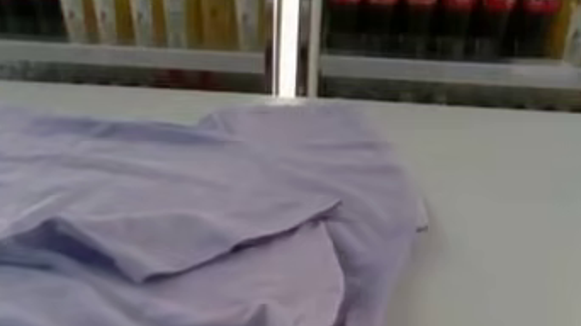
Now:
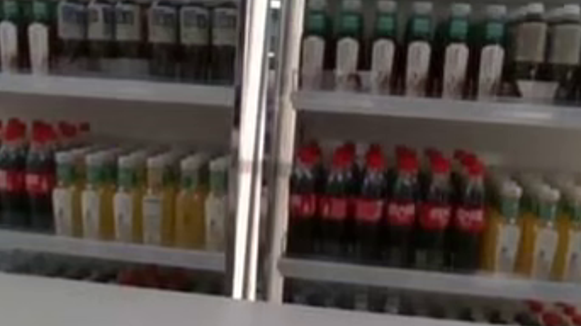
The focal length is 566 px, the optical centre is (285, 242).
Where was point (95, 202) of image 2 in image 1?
[109, 0]
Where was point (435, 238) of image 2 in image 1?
[499, 23]
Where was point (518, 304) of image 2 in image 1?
[577, 97]
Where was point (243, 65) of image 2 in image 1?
out of view
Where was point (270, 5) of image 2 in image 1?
out of view
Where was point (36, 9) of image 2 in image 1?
out of view
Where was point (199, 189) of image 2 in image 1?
out of view
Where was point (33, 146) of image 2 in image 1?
out of view
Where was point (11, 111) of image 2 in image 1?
out of view
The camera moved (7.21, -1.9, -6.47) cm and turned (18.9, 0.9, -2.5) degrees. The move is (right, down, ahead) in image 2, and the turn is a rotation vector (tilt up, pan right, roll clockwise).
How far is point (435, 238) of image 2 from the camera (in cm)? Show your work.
In image 1: (499, 23)
Lens distortion: small
Corrected for the turn = (499, 23) rotated by (-18.9, -0.9, 2.5) degrees = (480, 229)
Parallax in x = 480 - 435 = 45 px
Pixels from centre = 480 - 285 = 195 px
Depth = (focal length · move right - pixels from centre · move ahead) / parallax = (566 · 7.21 - 195 · (-6.47)) / 45 = (4080.86 - (-1261.65)) / 45 = 5342.51 / 45 = 118.7 cm
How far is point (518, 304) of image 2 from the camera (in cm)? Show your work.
In image 1: (577, 97)
Lens distortion: small
Corrected for the turn = (577, 97) rotated by (-18.9, -0.9, 2.5) degrees = (561, 299)
Parallax in x = 561 - 518 = 43 px
Pixels from centre = 561 - 285 = 276 px
Depth = (focal length · move right - pixels from centre · move ahead) / parallax = (566 · 7.21 - 276 · (-6.47)) / 43 = (4080.86 - (-1785.72)) / 43 = 5866.58 / 43 = 136.4 cm
